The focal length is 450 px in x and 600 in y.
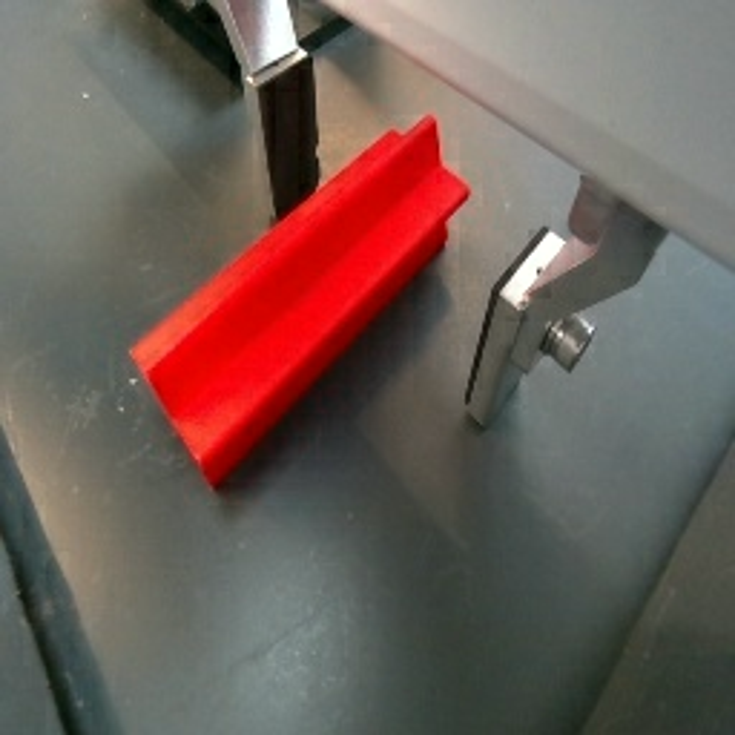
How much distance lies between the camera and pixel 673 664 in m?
0.09

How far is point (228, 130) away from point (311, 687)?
6.56 inches

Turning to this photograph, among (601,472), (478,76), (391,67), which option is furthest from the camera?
(391,67)

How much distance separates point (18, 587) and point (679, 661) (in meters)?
0.15

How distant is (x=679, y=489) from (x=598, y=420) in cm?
2.3

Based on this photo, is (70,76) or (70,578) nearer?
(70,578)

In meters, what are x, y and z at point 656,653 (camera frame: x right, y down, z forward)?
(0.061, 0.044, 0.092)

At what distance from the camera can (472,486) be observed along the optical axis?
0.12 metres

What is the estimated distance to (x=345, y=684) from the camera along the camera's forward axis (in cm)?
10.1

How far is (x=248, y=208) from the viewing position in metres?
0.17

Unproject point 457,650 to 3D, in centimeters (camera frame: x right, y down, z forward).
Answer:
(2.3, 4.9, 10.3)

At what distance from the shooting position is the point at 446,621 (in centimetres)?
10.6

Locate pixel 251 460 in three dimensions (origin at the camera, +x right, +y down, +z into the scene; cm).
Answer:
(-3.0, 2.0, 12.6)

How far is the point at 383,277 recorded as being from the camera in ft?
0.41

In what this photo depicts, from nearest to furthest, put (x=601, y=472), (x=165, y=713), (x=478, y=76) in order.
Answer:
(x=478, y=76)
(x=165, y=713)
(x=601, y=472)

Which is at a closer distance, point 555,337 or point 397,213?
point 555,337

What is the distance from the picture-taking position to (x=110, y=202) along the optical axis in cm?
17.5

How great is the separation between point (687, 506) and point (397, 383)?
80mm

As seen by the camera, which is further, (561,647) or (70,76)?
(70,76)

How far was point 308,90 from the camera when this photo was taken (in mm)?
146

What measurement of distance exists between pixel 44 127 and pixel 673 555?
10.21 inches

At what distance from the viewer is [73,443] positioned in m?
0.13

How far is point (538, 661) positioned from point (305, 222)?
9.9 centimetres
